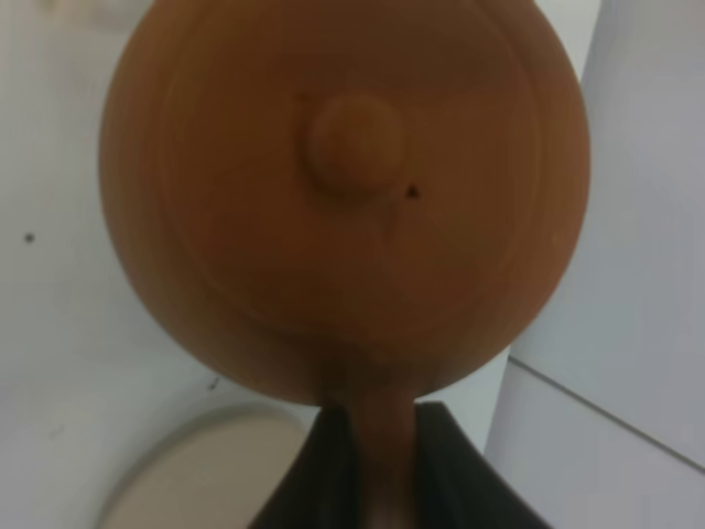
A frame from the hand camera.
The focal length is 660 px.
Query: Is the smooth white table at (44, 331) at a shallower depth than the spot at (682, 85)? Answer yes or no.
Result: yes
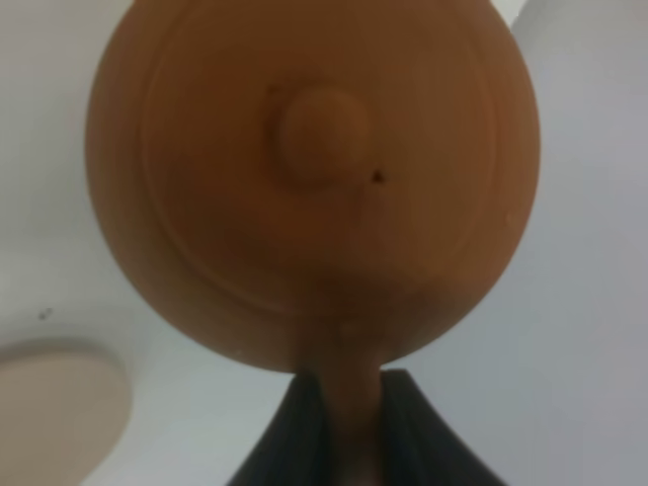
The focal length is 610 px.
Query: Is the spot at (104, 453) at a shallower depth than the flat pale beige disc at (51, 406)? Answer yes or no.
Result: no
